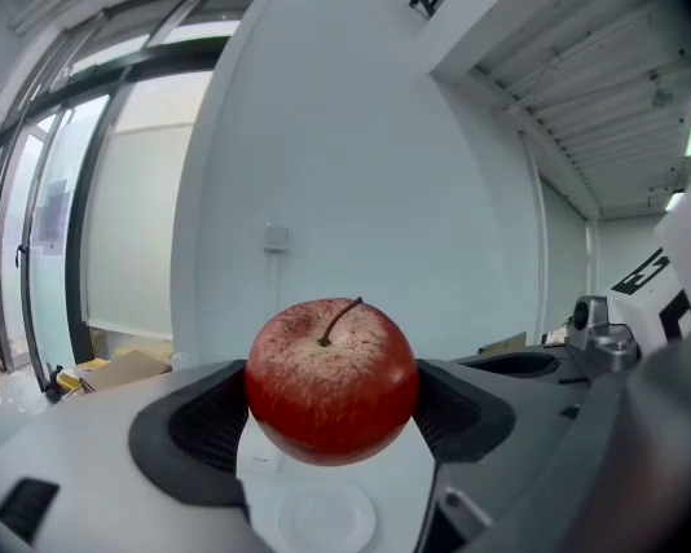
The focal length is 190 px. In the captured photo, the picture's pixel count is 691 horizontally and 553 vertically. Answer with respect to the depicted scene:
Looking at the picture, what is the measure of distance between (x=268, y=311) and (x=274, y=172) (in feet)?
1.65

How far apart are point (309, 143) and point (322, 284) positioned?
55.3 cm

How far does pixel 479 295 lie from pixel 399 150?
0.85m

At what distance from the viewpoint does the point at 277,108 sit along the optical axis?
0.61 m

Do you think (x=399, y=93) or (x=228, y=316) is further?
(x=399, y=93)

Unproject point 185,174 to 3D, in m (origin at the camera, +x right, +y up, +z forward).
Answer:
(-0.559, 0.361, 0.508)

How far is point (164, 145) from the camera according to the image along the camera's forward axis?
706mm

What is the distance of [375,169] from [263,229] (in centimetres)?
51.8

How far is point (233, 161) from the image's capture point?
576 mm

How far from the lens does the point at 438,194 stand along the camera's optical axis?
85.2 cm

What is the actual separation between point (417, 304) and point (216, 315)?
2.594ft

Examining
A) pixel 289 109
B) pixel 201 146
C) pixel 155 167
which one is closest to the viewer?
pixel 201 146

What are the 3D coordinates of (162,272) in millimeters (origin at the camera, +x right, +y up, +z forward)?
(-942, 11, 767)

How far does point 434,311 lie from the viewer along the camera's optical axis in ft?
2.83

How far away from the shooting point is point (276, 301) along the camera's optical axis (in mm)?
650

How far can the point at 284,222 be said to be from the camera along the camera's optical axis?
2.125 feet

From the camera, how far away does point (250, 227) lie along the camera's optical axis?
2.007ft

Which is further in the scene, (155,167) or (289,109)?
(155,167)

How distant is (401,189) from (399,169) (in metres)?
0.10

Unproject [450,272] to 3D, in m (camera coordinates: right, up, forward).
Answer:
(0.506, 0.016, 0.888)

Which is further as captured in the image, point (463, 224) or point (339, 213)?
point (463, 224)

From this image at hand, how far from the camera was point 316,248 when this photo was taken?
68.7 centimetres

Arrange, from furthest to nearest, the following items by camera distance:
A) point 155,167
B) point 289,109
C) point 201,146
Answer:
1. point 155,167
2. point 289,109
3. point 201,146
